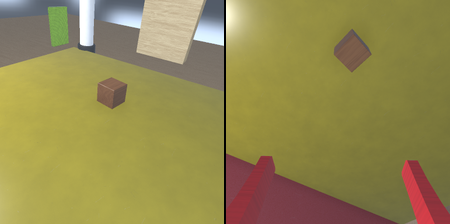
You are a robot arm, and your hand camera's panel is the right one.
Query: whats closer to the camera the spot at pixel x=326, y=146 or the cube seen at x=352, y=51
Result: The cube seen at x=352, y=51
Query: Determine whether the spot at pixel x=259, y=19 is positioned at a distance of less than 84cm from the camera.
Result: Yes
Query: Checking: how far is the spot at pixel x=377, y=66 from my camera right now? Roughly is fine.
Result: 45cm
